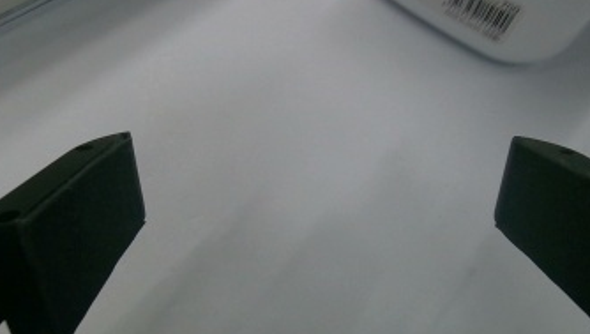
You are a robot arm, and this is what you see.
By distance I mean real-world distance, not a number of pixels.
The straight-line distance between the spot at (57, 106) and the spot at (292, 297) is 0.12 m.
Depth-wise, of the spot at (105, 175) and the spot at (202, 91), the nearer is the spot at (105, 175).
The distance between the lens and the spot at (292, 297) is 0.12 m.
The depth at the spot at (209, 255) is 0.13 m.
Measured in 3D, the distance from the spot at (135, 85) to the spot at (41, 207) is 0.11 m.
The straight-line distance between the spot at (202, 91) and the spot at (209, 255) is 0.07 m.
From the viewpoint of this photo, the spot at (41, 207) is 0.06 m away.
